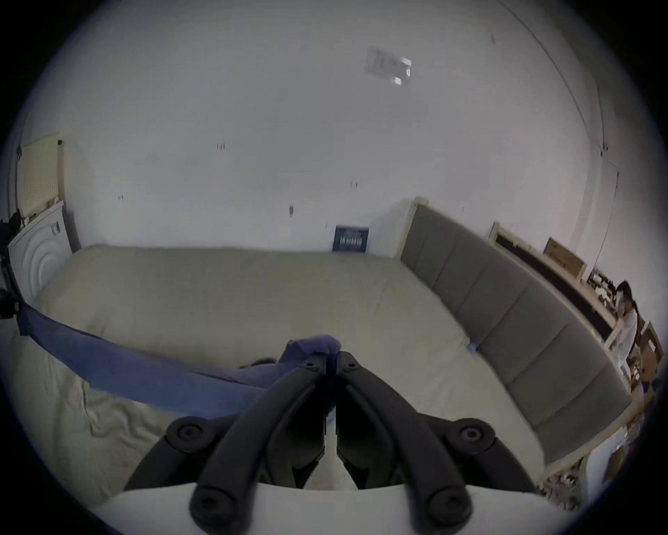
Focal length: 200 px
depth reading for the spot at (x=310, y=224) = 91.9 centimetres
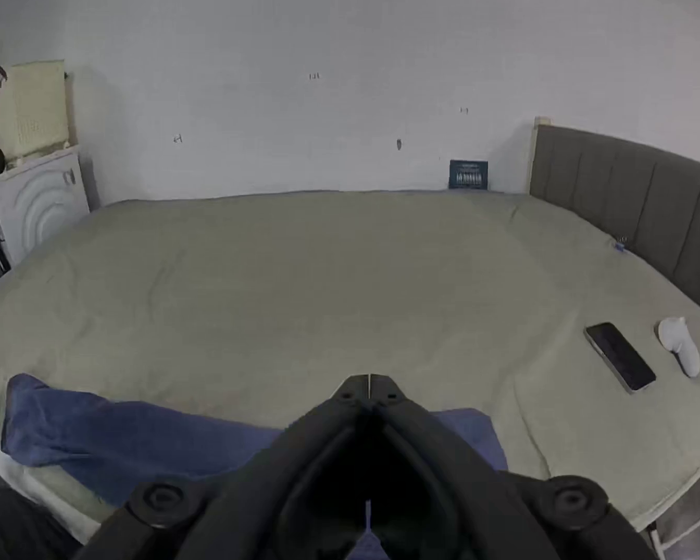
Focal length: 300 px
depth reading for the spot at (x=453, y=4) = 76.9 centimetres
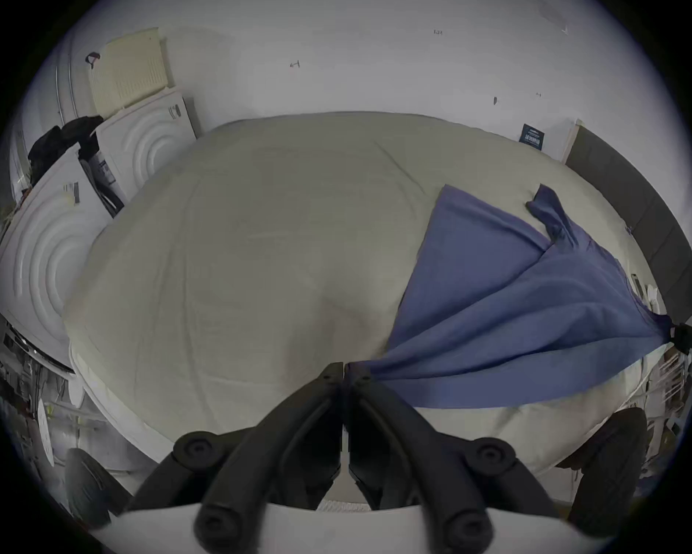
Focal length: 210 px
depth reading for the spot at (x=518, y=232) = 24.0 centimetres
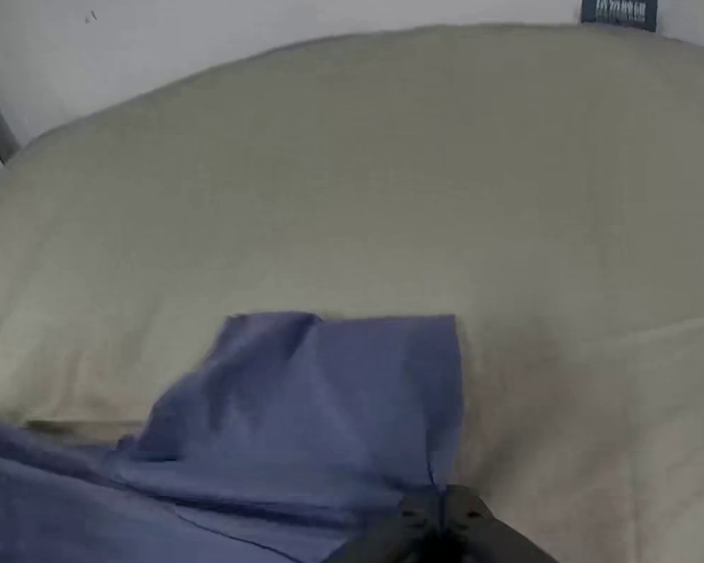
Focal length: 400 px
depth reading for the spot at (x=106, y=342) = 28.0 centimetres
